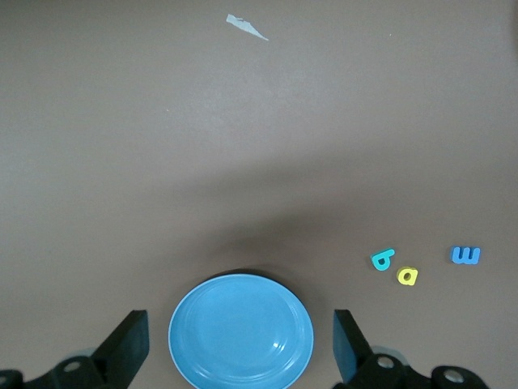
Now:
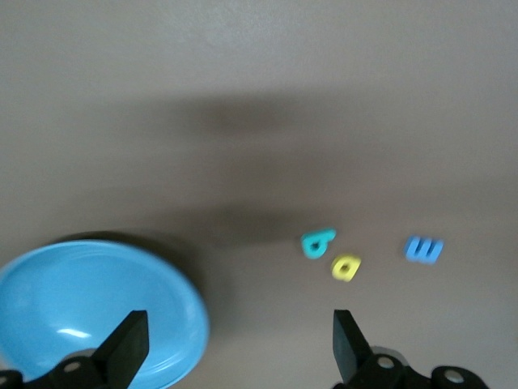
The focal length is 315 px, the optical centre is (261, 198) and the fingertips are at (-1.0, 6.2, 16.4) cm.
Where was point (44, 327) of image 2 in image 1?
[199, 342]
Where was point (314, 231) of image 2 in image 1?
[378, 250]
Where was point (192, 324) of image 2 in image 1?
[302, 329]
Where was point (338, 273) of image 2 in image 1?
[403, 280]
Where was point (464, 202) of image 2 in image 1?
[488, 215]
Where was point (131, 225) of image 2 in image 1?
[252, 263]
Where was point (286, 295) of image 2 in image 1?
[366, 302]
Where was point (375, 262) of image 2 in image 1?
[429, 268]
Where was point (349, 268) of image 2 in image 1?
[410, 276]
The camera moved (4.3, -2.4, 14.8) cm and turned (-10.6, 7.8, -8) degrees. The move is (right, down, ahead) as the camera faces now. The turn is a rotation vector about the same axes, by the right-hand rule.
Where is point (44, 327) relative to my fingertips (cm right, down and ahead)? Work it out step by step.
Match in image 1: (199, 342)
Lens distortion: small
With the camera's turn undone = (199, 342) rotated by (10.6, -7.8, 8) degrees = (143, 268)
Shift in x = 143 - 44 = 99 px
Pixels from centre = 143 - 261 = -118 px
Depth = (focal length * move right - pixels from centre * move ahead) / shift = (315 * 4.3 - (-118) * 14.8) / 99 = (1354.5 - (-1746.4)) / 99 = 3100.9 / 99 = 31.3 cm
Right of the camera: about -21.8 cm
Down from the camera: about 13.0 cm
Offset = (right, down, depth) - fingertips = (-21.8, 13.0, 31.3) - (-1.0, 6.2, 16.4) = (-20.8, 6.8, 14.9) cm
Between the fingers? no
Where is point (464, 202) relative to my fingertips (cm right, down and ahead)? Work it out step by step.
Match in image 1: (488, 215)
Lens distortion: small
With the camera's turn undone = (488, 215) rotated by (10.6, -7.8, 8) degrees = (428, 184)
Shift in x = 428 - 464 = -36 px
Pixels from centre = 428 - 261 = 167 px
Depth = (focal length * move right - pixels from centre * move ahead) / shift = (315 * 4.3 - 167 * 14.8) / (-36) = (1354.5 - 2471.6) / (-36) = -1117.1 / (-36) = 31.0 cm
Right of the camera: about 20.2 cm
Down from the camera: about 0.4 cm
Offset = (right, down, depth) - fingertips = (20.2, 0.4, 31.0) - (-1.0, 6.2, 16.4) = (21.2, -5.8, 14.6) cm
Between the fingers? no
